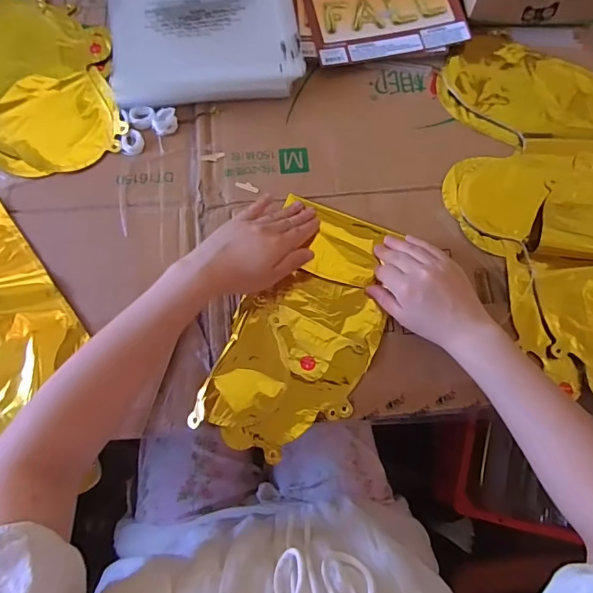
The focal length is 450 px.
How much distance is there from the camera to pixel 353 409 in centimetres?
45.4

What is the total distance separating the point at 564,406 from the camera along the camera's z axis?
14.93 inches

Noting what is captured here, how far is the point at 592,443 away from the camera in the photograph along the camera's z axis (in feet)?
1.19

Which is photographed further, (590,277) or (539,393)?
(590,277)

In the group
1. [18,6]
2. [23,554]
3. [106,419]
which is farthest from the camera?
[18,6]

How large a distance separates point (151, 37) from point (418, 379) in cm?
50.4

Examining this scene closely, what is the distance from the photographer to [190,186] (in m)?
0.52

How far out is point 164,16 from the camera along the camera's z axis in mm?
555

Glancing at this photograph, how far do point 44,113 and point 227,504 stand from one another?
1.732 feet

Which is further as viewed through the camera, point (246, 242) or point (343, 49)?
point (343, 49)

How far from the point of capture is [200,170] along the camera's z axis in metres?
0.52

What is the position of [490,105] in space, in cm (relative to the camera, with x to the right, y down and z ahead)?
(23.7, -23.3, 54.0)

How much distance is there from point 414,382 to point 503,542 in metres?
0.95

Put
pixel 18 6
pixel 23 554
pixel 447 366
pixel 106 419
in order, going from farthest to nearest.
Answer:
pixel 18 6
pixel 447 366
pixel 106 419
pixel 23 554

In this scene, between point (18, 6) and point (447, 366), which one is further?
point (18, 6)

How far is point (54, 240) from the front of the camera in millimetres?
497

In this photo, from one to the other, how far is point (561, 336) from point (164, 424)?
16.47 inches

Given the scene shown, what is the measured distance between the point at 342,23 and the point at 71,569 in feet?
2.02

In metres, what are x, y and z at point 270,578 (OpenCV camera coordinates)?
(-0.018, 0.196, 0.312)

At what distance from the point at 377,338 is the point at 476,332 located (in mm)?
100

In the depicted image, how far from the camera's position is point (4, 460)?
0.33m

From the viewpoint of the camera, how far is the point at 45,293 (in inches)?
18.74

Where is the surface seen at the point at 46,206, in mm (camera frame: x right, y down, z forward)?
(-280, -100, 510)
